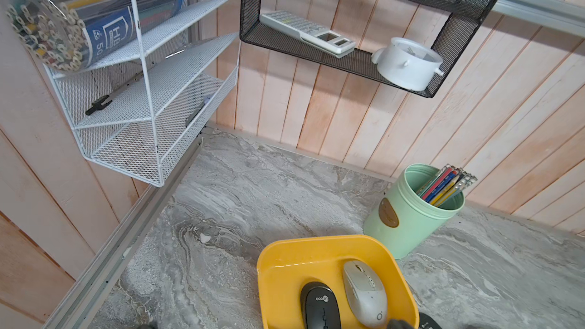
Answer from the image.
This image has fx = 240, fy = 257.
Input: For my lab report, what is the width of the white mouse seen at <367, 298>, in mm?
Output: around 61 mm
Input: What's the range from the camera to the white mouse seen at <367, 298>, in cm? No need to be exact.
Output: around 38 cm
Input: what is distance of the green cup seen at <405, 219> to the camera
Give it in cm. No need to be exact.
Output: around 41 cm
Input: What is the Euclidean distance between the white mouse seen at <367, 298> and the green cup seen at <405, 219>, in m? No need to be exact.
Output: around 0.14 m
